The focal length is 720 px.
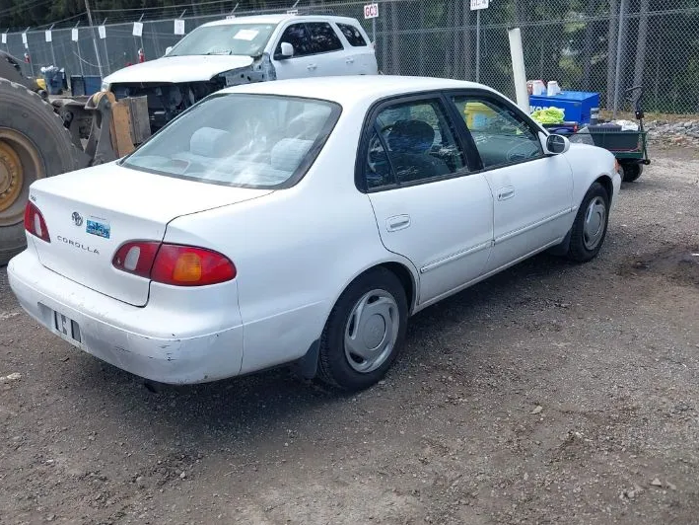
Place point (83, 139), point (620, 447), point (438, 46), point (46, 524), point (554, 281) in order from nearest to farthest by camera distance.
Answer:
point (46, 524) < point (620, 447) < point (554, 281) < point (83, 139) < point (438, 46)

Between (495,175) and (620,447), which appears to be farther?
(495,175)

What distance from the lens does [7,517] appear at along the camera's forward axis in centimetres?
293

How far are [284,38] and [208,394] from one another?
702 centimetres

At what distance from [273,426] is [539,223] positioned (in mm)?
2484

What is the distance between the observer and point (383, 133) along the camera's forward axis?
4.00 m

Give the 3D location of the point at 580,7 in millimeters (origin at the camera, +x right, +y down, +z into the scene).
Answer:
(4569, -5052, 14405)

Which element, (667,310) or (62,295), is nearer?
(62,295)

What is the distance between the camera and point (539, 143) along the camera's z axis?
16.9 ft

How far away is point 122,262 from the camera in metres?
3.23

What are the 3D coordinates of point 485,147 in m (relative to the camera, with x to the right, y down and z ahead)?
(0.88, -0.74, 4.69)

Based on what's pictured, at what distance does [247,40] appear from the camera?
383 inches

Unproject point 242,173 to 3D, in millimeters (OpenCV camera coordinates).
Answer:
(-545, -452, 3646)

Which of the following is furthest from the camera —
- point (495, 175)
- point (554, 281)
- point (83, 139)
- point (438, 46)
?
point (438, 46)

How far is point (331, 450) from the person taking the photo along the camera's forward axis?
340 centimetres

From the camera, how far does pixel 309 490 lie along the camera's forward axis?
3105 millimetres

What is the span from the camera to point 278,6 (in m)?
24.8

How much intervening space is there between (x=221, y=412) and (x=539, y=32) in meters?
13.2

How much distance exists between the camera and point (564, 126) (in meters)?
8.17

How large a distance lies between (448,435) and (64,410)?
197cm

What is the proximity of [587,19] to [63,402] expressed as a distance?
43.7 ft

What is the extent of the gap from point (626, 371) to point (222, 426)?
2260 mm

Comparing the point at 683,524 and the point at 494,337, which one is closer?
the point at 683,524
